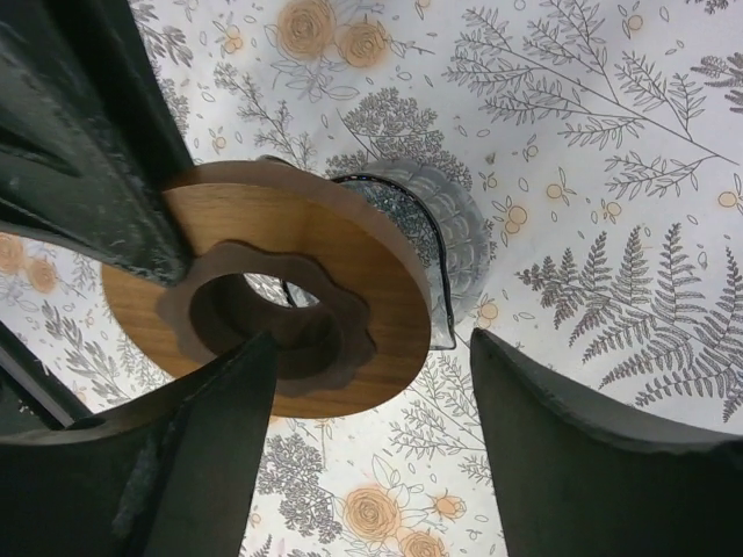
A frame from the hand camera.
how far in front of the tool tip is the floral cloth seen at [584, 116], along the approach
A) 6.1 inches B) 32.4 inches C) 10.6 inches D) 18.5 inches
A) 6.1 inches
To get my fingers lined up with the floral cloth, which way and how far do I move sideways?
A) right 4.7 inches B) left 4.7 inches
A) right 4.7 inches
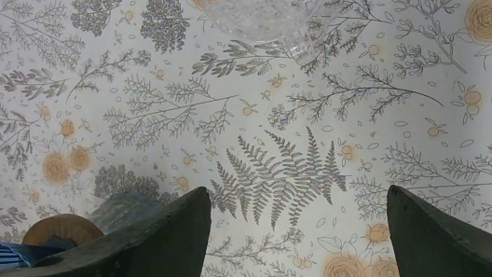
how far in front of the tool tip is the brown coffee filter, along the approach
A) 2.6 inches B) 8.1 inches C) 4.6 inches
A) 2.6 inches
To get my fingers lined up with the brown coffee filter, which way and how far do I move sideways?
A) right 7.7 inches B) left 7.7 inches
B) left 7.7 inches
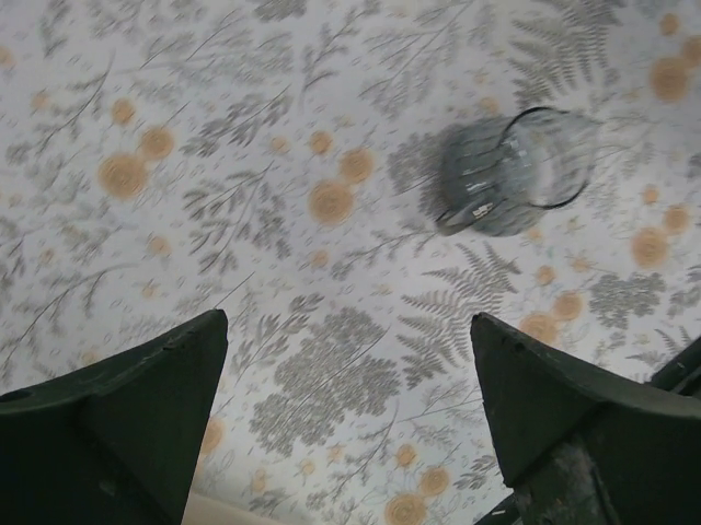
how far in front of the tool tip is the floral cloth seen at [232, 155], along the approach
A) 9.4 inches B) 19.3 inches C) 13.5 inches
A) 9.4 inches
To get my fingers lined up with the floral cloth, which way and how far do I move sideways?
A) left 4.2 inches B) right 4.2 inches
A) left 4.2 inches
